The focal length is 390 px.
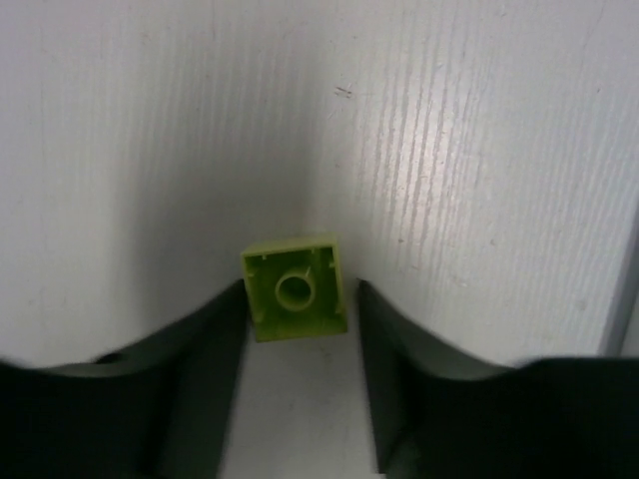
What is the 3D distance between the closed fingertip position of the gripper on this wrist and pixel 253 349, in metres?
0.03

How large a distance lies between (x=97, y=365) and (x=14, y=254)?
118mm

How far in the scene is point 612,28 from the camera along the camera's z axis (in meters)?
0.13

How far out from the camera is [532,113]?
136 millimetres

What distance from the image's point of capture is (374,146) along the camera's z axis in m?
0.14

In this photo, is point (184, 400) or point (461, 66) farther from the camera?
point (461, 66)

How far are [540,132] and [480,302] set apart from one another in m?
0.07

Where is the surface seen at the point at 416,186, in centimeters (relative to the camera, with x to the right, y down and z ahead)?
(3.5, -2.2, 14.2)

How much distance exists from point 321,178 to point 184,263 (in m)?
0.06

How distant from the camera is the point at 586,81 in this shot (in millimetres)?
133

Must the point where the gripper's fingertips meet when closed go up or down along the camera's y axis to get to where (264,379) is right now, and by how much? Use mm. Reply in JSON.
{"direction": "down", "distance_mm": 38}

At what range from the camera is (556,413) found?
0.105 ft

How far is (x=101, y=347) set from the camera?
0.16 metres

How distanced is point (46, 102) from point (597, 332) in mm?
225

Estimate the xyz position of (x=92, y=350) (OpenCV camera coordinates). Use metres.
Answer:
(-0.093, 0.043, 0.159)

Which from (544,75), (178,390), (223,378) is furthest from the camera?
(544,75)

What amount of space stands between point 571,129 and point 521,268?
0.05 metres

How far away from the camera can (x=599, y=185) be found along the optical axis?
14.0 cm

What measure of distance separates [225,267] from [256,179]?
36mm

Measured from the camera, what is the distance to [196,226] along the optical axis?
14.8 centimetres

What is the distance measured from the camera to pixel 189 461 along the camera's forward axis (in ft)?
0.27

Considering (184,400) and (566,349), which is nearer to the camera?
(184,400)

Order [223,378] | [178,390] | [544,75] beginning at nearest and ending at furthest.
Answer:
[178,390] → [223,378] → [544,75]

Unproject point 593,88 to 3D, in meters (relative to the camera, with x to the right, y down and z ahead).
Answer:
(0.095, -0.054, 0.134)

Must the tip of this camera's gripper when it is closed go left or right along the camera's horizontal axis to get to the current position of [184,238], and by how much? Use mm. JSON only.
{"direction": "left", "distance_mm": 45}

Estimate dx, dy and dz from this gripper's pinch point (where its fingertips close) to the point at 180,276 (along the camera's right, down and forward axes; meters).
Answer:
(-0.048, -0.004, 0.002)
